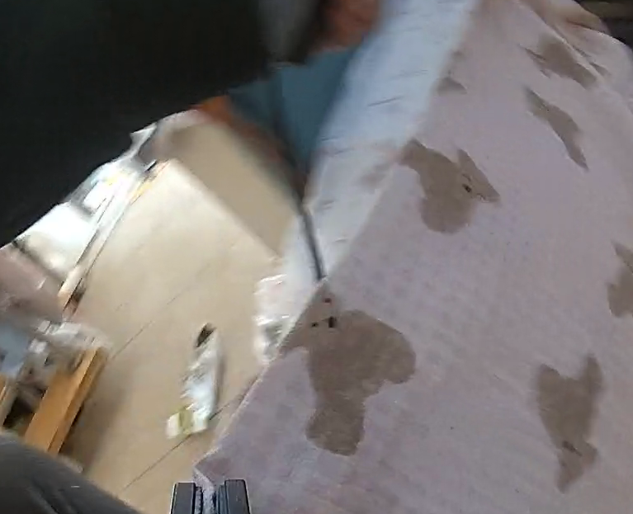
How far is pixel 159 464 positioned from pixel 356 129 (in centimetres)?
95.3

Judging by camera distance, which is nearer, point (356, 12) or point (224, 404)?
point (356, 12)

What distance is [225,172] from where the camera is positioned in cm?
92.3

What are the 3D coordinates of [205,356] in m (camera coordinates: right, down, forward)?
(-0.281, 0.249, 1.247)

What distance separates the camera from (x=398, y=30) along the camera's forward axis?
2.312 feet

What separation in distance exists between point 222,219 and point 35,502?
1.520 meters

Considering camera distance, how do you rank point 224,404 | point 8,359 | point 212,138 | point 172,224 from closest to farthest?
point 212,138 → point 224,404 → point 8,359 → point 172,224

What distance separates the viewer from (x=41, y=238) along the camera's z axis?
2.165 m

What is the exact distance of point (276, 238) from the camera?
1074 millimetres

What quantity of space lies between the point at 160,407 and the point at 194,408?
6.87 inches

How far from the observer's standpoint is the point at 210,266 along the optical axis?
1.580m

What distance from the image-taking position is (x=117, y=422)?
133.7 centimetres

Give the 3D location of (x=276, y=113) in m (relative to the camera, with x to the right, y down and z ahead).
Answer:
(-0.036, -0.152, 0.521)

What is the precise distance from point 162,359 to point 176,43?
1.355 m

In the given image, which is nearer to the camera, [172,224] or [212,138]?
[212,138]

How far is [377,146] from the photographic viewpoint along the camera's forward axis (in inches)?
21.28

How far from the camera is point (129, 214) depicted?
7.969ft
